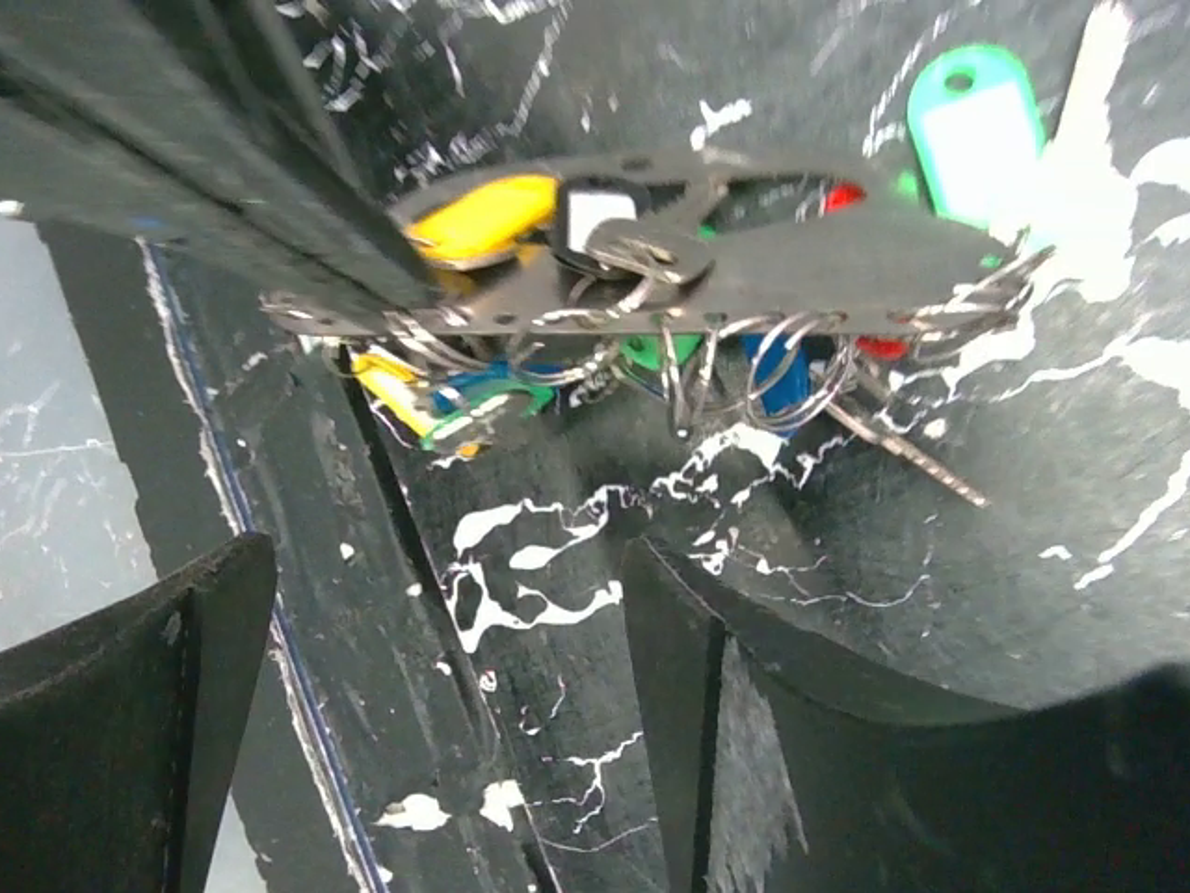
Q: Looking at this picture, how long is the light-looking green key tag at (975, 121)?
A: It's 3.8 centimeters long.
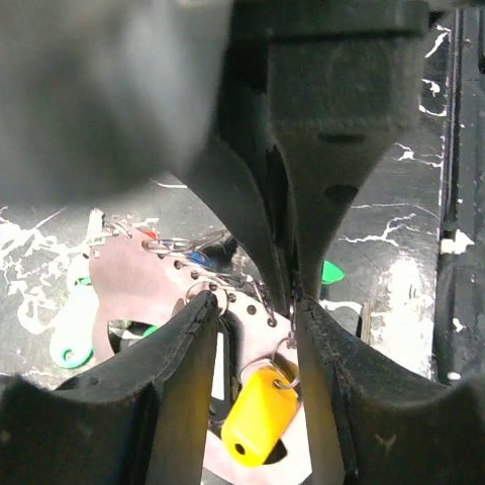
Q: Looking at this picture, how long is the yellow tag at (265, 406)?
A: It's 3.6 centimeters long.
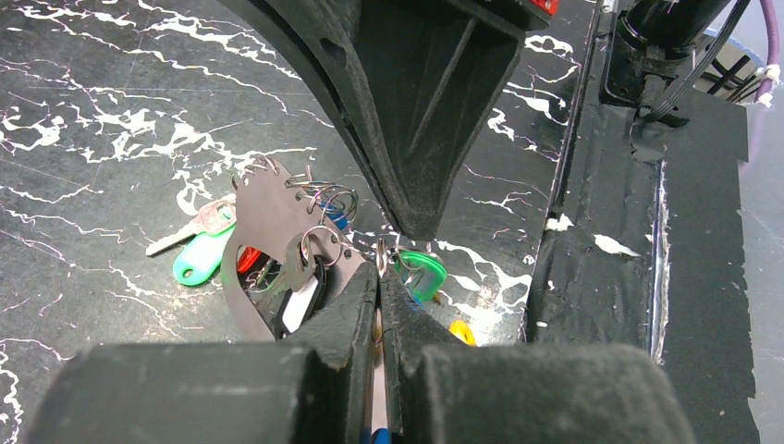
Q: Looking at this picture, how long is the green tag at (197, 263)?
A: It's 3.6 centimeters long.
